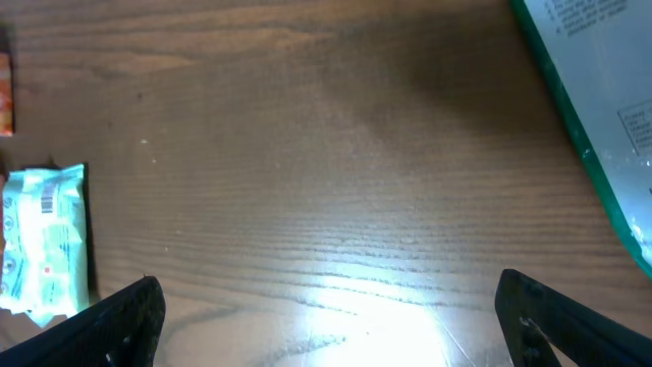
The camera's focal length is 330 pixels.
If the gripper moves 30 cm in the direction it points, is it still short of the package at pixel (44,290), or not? nope
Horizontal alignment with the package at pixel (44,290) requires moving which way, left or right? Left for the package at pixel (44,290).
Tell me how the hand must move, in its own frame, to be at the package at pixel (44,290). It's 23.0 cm left, 12.1 cm down and 13.4 cm forward in the gripper's frame.
